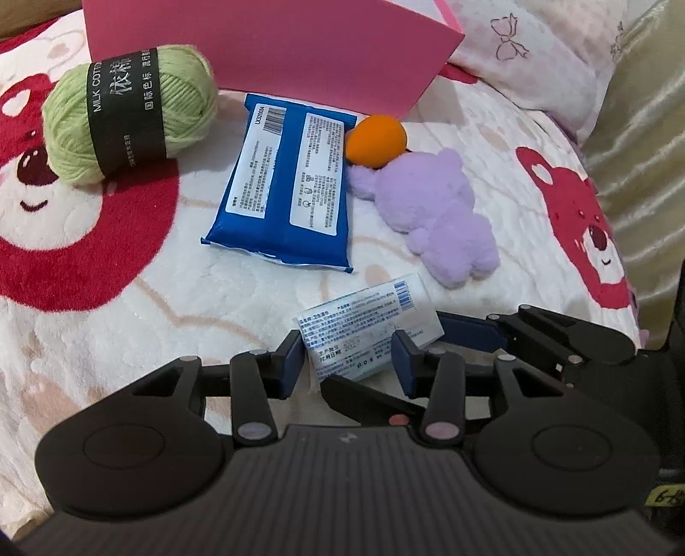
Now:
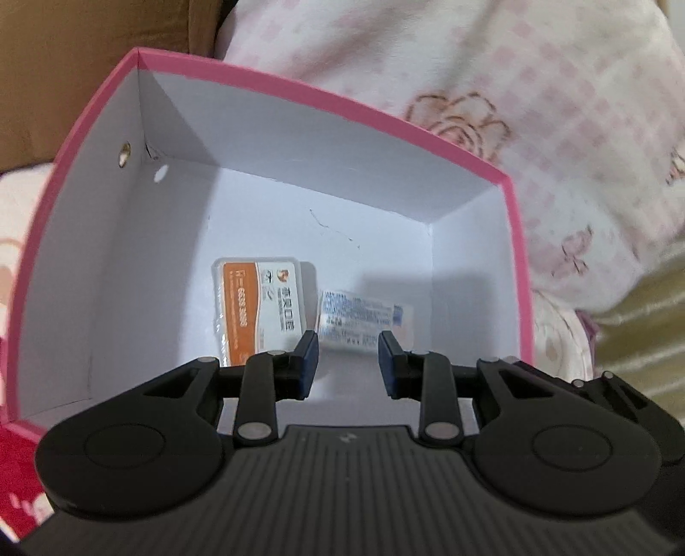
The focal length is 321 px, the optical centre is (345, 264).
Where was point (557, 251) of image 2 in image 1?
[490, 31]
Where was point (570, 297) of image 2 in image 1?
[529, 89]
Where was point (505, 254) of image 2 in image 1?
out of view
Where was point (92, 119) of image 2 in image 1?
out of view
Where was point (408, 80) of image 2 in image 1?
out of view
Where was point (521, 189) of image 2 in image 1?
out of view
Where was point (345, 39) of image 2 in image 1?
out of view
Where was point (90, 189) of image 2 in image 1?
out of view
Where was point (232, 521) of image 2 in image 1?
on the gripper
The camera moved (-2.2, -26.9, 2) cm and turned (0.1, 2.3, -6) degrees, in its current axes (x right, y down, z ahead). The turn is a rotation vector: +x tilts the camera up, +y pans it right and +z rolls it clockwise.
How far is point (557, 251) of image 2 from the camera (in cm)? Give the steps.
Match in image 1: (490, 31)
Lens distortion: too large to triangulate
Depth ≈ 29.1 cm
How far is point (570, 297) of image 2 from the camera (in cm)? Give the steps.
Match in image 1: (529, 89)
Lens distortion: too large to triangulate
Depth ≈ 34.7 cm
